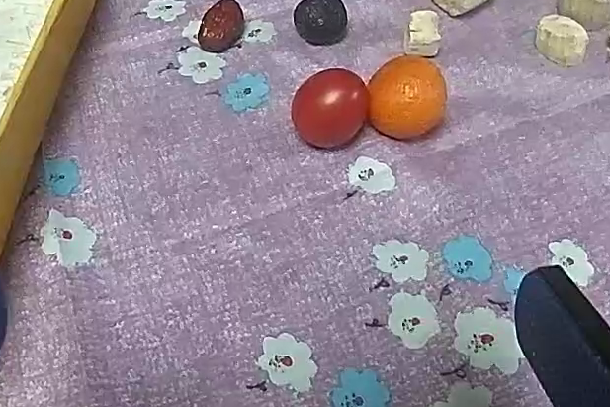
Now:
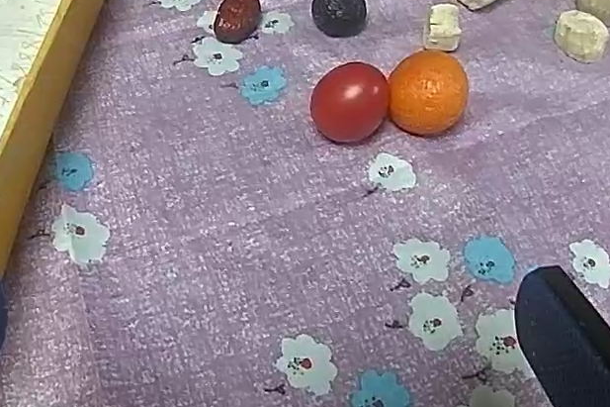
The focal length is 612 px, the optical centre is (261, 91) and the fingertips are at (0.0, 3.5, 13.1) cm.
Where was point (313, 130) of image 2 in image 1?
[294, 136]
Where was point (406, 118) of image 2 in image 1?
[385, 122]
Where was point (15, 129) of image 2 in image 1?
[3, 137]
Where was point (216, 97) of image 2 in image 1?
[200, 105]
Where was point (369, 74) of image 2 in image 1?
[348, 81]
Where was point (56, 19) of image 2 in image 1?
[43, 31]
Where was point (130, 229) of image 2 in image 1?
[117, 233]
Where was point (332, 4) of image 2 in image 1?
[314, 12]
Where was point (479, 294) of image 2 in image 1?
[457, 293]
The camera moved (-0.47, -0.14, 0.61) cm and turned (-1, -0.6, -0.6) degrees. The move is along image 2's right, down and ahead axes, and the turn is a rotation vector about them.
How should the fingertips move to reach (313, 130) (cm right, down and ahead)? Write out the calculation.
Same point in image 1: (294, 136)
Lens distortion: small
With the camera's turn undone = (294, 136) rotated by (1, 0.6, 0.6) degrees = (300, 126)
Parallax in x = 300 - 313 = -13 px
Pixels from centre = 300 - 261 = 39 px
Depth = (focal length * move right - pixels from centre * move ahead) / parallax = (612 * (-0.47) - 39 * 0.61) / (-13) = (-287.64 - 23.79) / (-13) = -311.43 / (-13) = 24.0 cm
Right of the camera = (x - centre x) * depth / focal length = (313 - 261) * 24.0 / 612 = 2.0 cm
Down from the camera = (y - centre y) * depth / focal length = (130 - 91) * 24.0 / 612 = 1.5 cm
From the fingertips = (right, down, depth) - fingertips = (2.0, 1.5, 24.0) - (0.0, 3.5, 13.1) = (2.0, -2.0, 10.9) cm
Between the fingers? no
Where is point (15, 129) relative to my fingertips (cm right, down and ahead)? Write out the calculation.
Same point in image 1: (3, 137)
Lens distortion: too large to triangulate
Depth ≈ 18.9 cm
Right of the camera ≈ -8.1 cm
Down from the camera ≈ 1.2 cm
From the fingertips = (right, down, depth) - fingertips = (-8.1, 1.2, 18.9) - (0.0, 3.5, 13.1) = (-8.1, -2.3, 5.8) cm
Between the fingers? no
